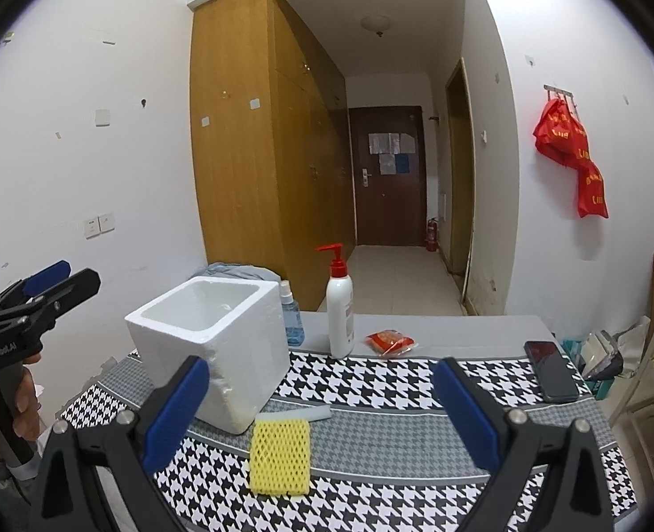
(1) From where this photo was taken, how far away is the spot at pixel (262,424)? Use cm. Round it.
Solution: 30 centimeters
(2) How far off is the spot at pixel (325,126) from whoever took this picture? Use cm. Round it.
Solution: 234 centimeters
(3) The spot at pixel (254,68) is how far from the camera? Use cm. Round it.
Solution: 123 centimeters
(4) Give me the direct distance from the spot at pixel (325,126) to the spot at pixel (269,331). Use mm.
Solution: 2431 millimeters
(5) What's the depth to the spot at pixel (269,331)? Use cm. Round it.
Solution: 37 centimeters
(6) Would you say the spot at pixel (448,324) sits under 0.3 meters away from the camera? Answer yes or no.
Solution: no
